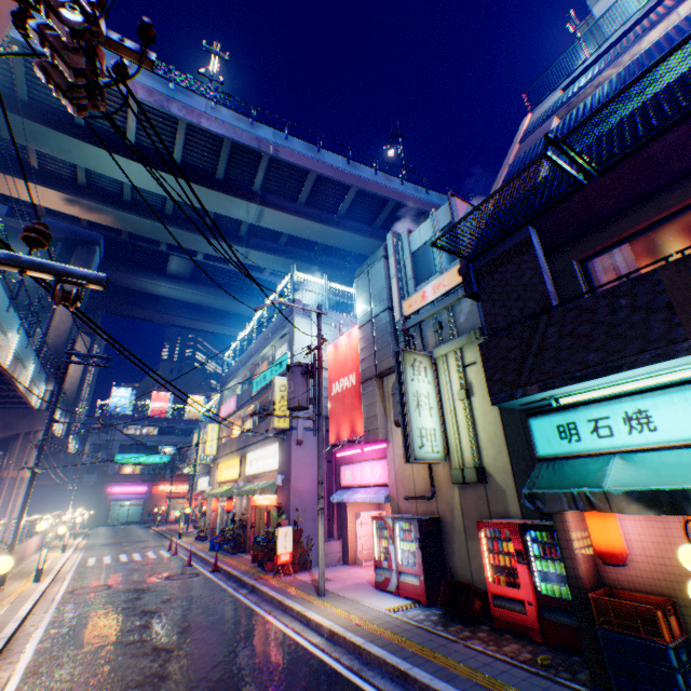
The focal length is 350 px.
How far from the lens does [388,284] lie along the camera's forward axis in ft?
47.0

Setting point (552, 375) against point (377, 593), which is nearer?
point (552, 375)

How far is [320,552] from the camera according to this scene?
10.8 metres

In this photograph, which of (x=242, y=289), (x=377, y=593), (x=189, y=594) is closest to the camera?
(x=377, y=593)

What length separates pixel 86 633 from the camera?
8.73 m

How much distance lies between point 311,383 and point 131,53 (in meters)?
15.1

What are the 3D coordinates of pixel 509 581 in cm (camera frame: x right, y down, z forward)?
(356, 513, 751)

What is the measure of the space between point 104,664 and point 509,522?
8931mm

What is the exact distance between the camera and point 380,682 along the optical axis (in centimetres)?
591

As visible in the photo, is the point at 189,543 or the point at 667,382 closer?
the point at 667,382

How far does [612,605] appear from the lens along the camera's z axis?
203 inches

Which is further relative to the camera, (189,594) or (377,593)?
(189,594)

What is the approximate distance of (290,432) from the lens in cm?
1631

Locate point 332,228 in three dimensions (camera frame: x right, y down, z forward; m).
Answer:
(-1.12, -9.74, 28.72)

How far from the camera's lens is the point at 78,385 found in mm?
38844

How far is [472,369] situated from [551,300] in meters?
4.76

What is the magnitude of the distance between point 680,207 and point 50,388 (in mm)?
35344

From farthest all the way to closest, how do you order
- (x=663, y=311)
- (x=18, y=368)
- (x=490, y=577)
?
(x=18, y=368) > (x=490, y=577) > (x=663, y=311)

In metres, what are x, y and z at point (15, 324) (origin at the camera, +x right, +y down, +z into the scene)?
(-16.90, -1.08, 17.70)

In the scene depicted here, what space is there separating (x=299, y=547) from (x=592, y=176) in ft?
49.3

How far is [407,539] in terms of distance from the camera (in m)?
10.2

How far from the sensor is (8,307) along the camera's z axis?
642 inches

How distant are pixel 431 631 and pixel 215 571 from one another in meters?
11.6
